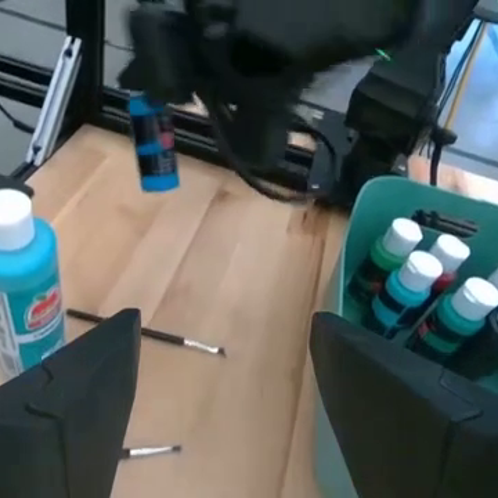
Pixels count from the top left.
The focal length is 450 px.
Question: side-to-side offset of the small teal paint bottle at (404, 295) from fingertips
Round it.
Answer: right 0.16 meters

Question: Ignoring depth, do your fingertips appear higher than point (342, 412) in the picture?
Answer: yes

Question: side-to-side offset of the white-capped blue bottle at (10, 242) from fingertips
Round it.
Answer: left 0.11 meters

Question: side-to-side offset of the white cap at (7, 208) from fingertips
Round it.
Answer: left 0.11 meters

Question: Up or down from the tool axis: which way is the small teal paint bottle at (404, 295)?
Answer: down

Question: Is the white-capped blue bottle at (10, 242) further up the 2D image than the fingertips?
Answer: yes

